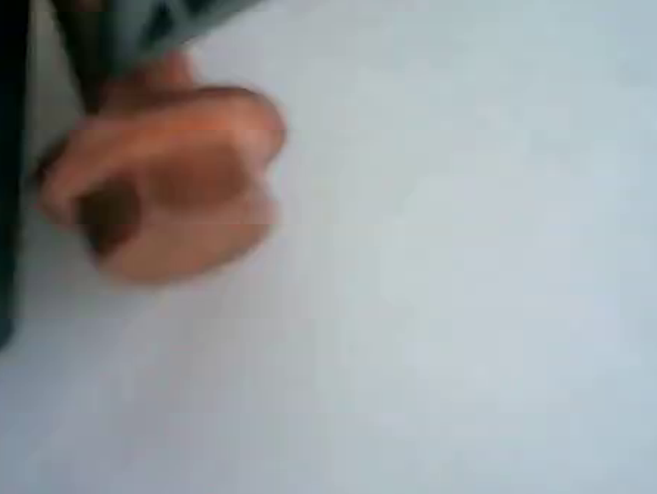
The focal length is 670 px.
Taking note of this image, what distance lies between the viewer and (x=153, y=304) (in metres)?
0.156

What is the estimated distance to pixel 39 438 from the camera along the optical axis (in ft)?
0.531

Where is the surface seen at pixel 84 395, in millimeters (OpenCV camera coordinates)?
(-59, 36, 160)

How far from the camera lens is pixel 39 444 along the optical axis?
16.2 cm

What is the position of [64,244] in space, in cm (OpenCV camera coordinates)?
(-6.1, -0.1, 15.2)

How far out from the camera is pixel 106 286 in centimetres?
15.5

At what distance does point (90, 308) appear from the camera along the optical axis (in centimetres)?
15.6

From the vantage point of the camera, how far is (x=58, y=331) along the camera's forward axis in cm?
15.7

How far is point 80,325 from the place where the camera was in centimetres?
15.7

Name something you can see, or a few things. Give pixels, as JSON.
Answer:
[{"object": "bolt", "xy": [171, 182]}]

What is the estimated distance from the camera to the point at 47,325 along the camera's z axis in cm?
15.6
